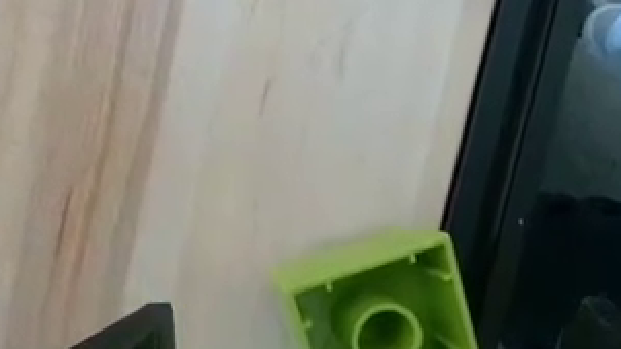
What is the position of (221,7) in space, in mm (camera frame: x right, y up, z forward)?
(-18, 33, 134)

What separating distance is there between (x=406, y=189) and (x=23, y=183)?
0.255 feet

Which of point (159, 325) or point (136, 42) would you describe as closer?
point (159, 325)

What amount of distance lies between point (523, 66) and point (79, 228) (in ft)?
0.33

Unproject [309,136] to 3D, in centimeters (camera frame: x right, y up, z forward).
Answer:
(0.0, 0.8, 13.9)

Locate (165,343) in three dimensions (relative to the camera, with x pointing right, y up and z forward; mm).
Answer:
(-22, -26, 99)

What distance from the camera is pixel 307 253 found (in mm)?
141

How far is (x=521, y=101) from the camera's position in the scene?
149 mm

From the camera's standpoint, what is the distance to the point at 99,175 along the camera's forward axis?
131 mm

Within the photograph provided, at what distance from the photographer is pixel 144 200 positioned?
0.13m

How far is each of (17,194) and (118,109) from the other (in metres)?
0.03

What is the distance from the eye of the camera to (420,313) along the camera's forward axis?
0.428ft

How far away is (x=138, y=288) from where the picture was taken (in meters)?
0.13

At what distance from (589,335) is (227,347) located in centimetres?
7.4

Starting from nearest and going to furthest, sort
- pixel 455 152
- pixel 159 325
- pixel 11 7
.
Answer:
pixel 159 325 → pixel 11 7 → pixel 455 152

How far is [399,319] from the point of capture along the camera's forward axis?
12.6cm

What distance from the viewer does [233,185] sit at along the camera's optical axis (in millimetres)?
137

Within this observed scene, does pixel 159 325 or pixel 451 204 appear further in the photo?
pixel 451 204

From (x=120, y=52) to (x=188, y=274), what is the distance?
0.05 m

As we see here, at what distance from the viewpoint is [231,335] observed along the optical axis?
0.456ft

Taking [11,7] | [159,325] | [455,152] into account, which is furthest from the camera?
[455,152]

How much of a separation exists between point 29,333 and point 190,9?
7.2 cm

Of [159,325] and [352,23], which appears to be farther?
[352,23]
